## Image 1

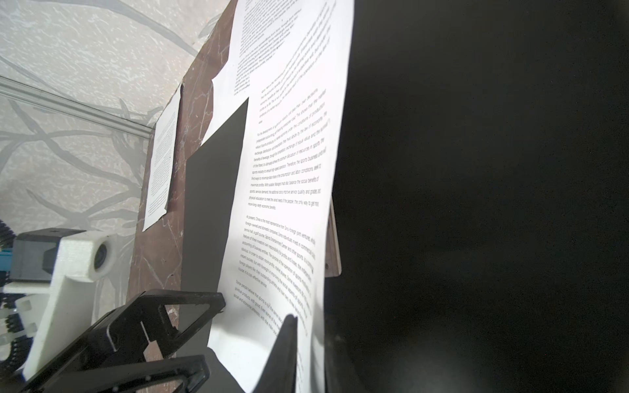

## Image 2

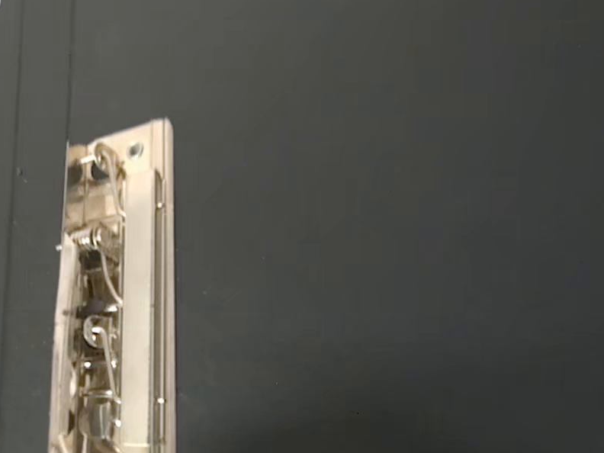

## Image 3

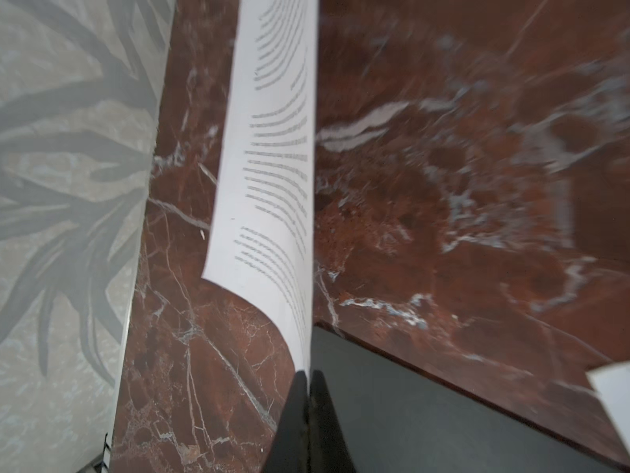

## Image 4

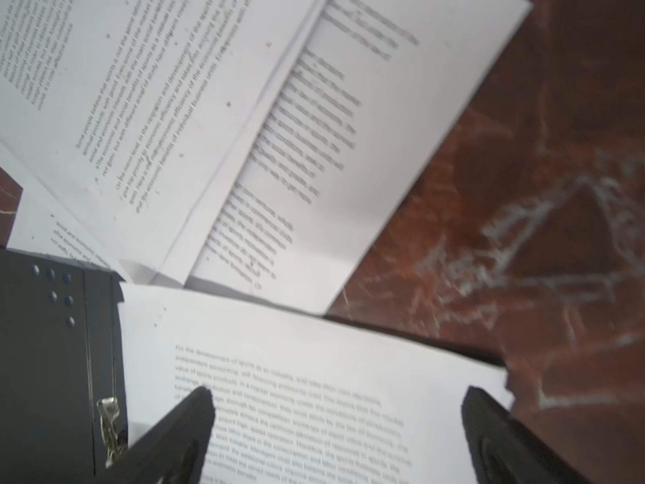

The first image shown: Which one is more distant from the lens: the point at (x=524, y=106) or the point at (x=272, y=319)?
point at (x=272, y=319)
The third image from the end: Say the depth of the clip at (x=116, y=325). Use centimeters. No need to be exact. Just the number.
13
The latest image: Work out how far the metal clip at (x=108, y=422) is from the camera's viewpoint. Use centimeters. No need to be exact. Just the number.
20
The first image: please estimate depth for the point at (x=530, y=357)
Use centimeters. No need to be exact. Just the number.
9
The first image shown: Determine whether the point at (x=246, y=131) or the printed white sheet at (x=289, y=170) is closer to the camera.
printed white sheet at (x=289, y=170)
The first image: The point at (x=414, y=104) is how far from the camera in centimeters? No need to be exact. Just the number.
13
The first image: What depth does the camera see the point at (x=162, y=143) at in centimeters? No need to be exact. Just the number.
56
